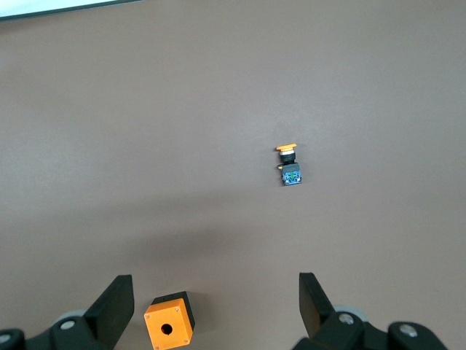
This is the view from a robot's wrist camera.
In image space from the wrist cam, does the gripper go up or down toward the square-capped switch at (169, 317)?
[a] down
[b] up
[a]
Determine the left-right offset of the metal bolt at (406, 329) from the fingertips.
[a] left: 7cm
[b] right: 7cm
[b]
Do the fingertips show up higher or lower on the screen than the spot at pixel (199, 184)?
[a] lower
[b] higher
[a]
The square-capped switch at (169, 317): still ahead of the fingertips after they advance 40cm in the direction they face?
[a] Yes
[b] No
[b]
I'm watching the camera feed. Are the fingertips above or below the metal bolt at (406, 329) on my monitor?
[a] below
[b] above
[b]
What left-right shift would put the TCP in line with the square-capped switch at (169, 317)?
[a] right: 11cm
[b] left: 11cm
[b]
